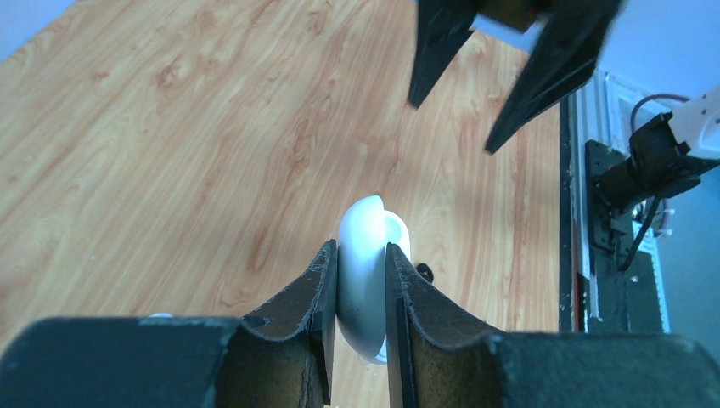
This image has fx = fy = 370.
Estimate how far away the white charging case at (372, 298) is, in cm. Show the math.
Physical size ≈ 6.7 cm
Edges: (371, 363), (375, 195)
Size in the image = √((375 - 371)² + (363 - 195)²) = 168 px
Distance from the camera = focal length · physical size / size in the image = 370 · 6.7 / 168 = 14.8 cm
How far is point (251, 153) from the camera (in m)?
0.44
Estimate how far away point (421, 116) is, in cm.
53.6
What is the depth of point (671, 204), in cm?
59.7
